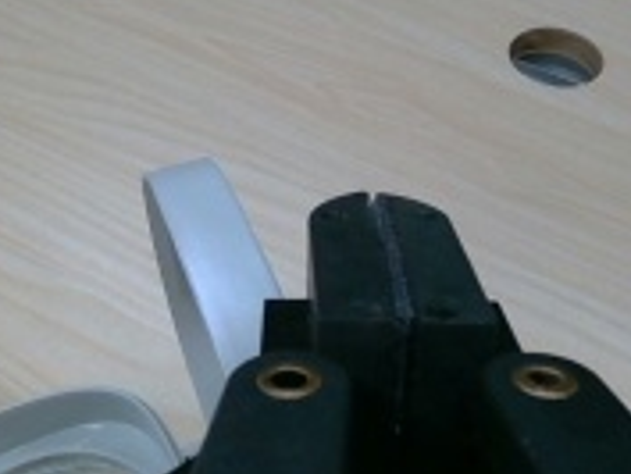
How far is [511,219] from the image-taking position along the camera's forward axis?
1.142ft

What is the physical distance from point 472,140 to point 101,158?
0.591ft

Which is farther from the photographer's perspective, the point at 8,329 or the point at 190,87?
the point at 190,87

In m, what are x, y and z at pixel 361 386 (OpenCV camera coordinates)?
(0.005, 0.016, 0.082)

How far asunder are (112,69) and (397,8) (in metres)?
0.164

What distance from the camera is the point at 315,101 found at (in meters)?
0.395

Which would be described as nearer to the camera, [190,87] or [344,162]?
[344,162]

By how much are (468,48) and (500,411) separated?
375 millimetres

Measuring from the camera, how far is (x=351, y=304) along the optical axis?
8.3 cm

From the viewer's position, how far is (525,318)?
0.317 metres

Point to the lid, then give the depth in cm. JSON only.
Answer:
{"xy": [201, 258], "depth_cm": 9.2}

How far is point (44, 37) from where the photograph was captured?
0.429 meters

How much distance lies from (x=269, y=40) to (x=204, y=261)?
351 mm

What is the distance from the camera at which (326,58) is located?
41.5cm

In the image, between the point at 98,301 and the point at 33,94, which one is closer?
the point at 98,301

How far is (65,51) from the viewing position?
0.422 meters

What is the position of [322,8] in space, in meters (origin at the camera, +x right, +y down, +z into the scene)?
(0.004, -0.131, 0.441)

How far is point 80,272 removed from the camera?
13.12 inches
